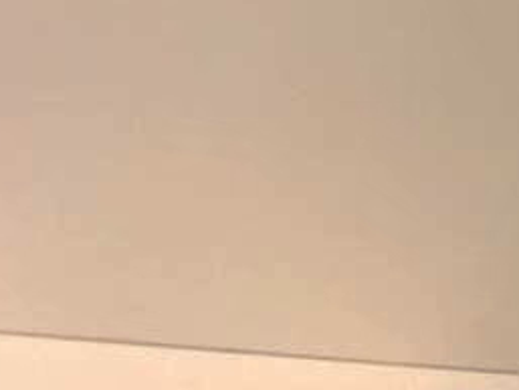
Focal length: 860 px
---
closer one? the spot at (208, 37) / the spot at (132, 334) The spot at (208, 37)
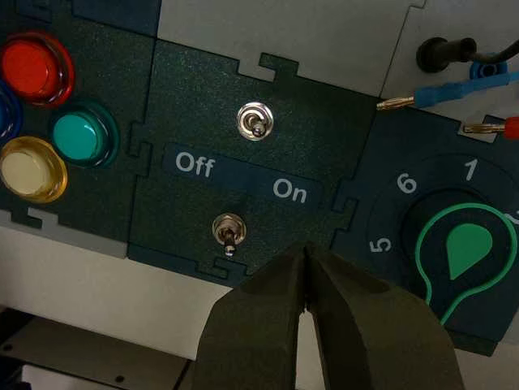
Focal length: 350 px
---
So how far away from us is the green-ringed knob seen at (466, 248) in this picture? 13.6 cm
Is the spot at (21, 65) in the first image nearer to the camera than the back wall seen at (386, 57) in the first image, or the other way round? The back wall seen at (386, 57) in the first image
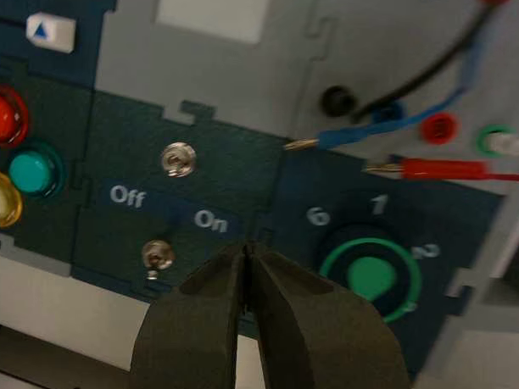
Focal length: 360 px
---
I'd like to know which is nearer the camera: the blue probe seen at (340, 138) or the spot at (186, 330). The spot at (186, 330)
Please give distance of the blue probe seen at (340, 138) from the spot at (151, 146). 9.0 cm
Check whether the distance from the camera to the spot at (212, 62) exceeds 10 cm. Yep
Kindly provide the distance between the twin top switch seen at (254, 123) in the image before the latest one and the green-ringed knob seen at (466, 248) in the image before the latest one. 10.4 cm
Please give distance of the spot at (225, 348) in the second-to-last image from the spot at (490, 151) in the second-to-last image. 14.0 cm
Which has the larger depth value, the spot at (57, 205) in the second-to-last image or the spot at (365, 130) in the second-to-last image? The spot at (57, 205) in the second-to-last image
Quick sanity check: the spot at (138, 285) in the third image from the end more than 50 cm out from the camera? Yep
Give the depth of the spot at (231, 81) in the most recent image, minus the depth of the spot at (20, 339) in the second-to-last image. -29.6 cm
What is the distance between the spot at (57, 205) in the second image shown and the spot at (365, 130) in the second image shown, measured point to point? 15.3 cm
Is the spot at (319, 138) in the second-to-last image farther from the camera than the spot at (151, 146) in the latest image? Nope
